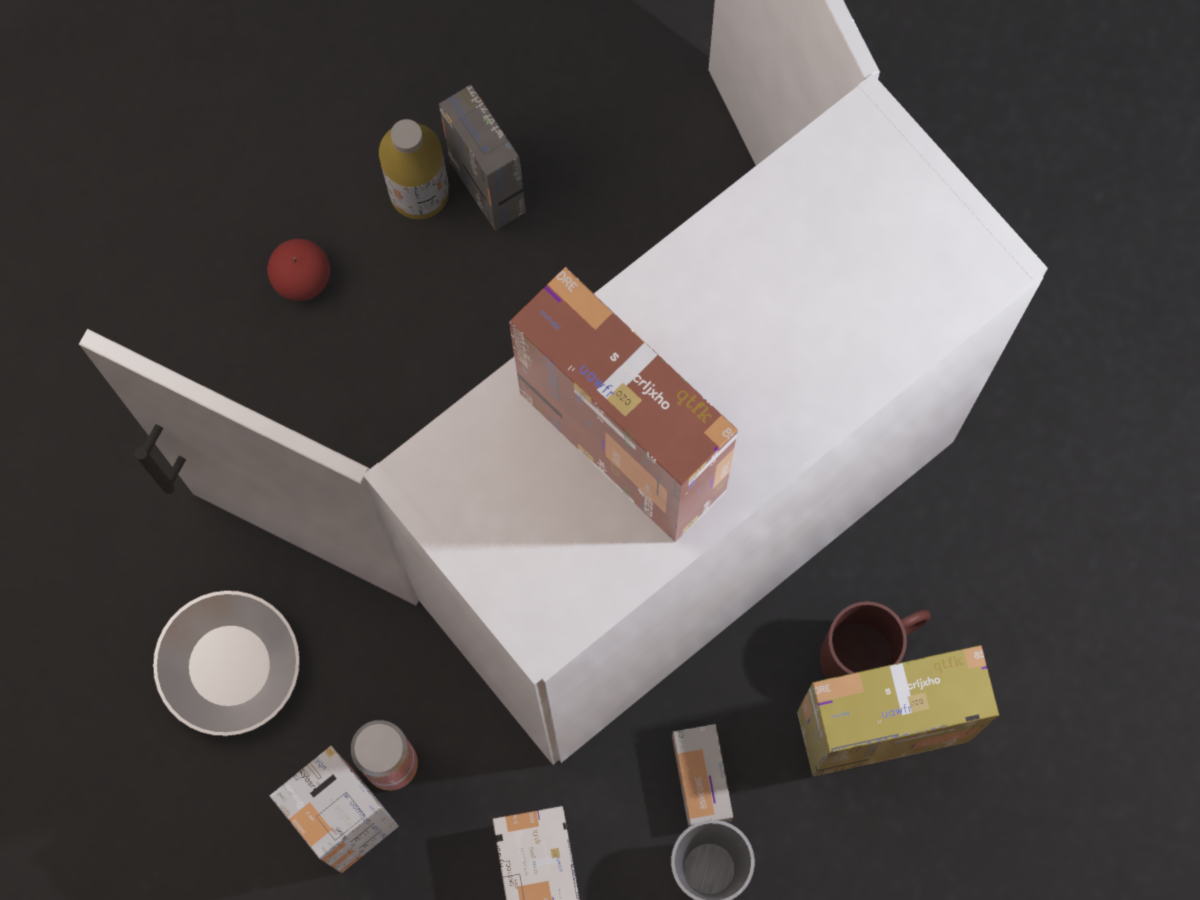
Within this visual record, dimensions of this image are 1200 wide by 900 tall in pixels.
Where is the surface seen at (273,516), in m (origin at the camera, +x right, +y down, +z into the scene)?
(-0.312, 0.063, 2.444)

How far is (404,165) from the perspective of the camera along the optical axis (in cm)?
251.9

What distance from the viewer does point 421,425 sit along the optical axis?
259.8 centimetres

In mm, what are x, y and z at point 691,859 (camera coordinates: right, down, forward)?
(89, 399, 2493)

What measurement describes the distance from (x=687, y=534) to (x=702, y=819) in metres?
0.546

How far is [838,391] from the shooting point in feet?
6.628

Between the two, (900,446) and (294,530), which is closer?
(900,446)

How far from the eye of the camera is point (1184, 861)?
2.493 m

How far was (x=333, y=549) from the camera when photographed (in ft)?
8.062

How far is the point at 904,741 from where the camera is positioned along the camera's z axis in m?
2.364

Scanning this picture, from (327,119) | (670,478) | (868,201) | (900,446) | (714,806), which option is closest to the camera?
(670,478)

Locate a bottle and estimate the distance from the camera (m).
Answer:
[414,169], 2.523 m

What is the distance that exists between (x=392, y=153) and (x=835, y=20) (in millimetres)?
584

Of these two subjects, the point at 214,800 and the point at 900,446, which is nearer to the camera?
the point at 900,446

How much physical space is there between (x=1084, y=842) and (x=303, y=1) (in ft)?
3.876

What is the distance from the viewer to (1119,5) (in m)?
2.697

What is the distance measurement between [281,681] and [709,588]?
0.534 meters

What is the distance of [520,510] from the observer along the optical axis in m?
2.000
